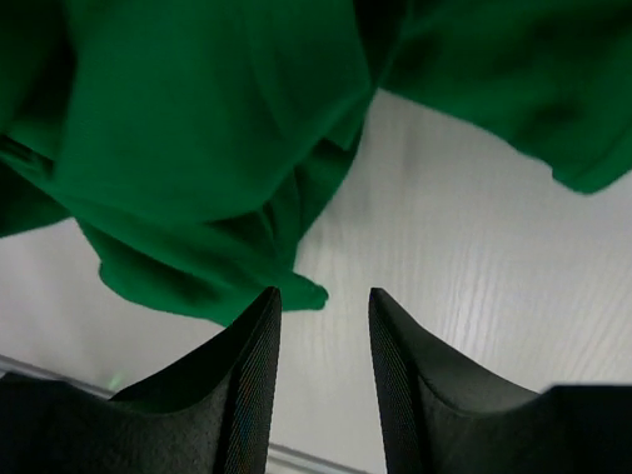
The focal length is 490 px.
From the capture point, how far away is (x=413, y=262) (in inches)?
7.93

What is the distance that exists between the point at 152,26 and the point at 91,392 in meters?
0.376

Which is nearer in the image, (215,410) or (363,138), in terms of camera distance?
(215,410)

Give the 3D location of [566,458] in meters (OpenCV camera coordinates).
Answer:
(0.018, 0.016, 0.034)

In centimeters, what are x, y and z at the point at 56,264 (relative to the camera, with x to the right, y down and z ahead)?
(-15.7, 1.7, 30.3)

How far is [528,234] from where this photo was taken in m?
0.174

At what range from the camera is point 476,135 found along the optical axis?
0.522 feet

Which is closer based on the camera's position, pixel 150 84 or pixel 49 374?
pixel 150 84

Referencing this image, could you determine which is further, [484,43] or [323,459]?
[323,459]

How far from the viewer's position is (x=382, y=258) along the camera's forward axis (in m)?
0.206

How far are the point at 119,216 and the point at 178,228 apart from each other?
0.054 feet

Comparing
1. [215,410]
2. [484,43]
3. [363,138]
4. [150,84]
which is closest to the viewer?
[215,410]

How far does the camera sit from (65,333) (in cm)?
35.5

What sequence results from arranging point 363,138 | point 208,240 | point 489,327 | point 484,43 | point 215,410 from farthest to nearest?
point 489,327, point 363,138, point 208,240, point 484,43, point 215,410

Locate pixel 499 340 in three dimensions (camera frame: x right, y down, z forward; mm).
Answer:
(80, 45, 210)

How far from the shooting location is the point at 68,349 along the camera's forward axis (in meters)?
0.371

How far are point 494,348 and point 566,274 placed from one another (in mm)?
52

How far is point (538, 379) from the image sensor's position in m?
0.216

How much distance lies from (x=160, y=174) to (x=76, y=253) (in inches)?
7.59

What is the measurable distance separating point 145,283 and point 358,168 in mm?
85

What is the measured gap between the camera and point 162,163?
12.2 centimetres

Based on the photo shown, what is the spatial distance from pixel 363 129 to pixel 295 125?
6.1 centimetres

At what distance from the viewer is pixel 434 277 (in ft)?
0.662
